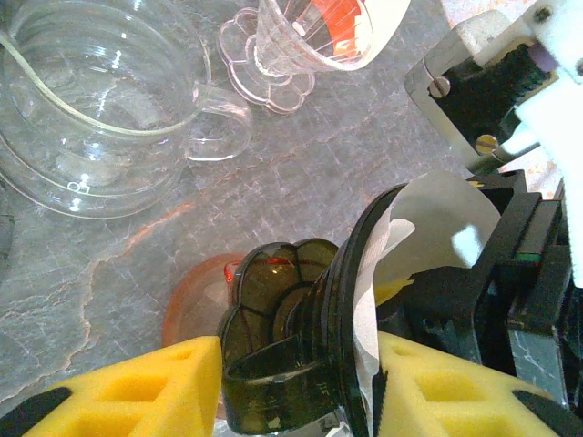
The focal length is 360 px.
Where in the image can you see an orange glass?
(196, 300)

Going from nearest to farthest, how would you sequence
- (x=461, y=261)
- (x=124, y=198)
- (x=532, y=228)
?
(x=532, y=228) → (x=461, y=261) → (x=124, y=198)

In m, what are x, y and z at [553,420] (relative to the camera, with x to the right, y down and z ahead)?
(0.041, 0.031, 0.055)

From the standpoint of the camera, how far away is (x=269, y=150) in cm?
30.5

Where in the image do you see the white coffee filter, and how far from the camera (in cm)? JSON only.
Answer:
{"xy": [446, 209], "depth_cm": 12.8}

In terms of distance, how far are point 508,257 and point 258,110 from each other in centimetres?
24.8

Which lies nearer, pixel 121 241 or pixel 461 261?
pixel 461 261

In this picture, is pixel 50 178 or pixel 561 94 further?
pixel 50 178

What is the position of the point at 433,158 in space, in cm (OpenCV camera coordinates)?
(18.8, -7.8, 46.0)

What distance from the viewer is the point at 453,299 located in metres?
0.096

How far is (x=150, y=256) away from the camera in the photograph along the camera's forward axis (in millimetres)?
228

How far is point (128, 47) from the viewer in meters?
0.253

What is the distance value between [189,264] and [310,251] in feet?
0.328

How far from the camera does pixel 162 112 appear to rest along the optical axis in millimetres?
256

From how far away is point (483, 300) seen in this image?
9.4 centimetres

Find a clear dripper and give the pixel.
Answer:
(310,36)

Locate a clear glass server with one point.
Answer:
(91, 118)

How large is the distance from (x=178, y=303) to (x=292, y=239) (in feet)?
0.352

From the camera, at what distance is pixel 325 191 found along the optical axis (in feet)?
1.093

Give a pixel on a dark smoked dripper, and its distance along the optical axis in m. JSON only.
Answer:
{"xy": [273, 309], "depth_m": 0.160}

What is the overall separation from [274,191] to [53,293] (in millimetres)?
170

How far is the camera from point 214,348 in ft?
0.279
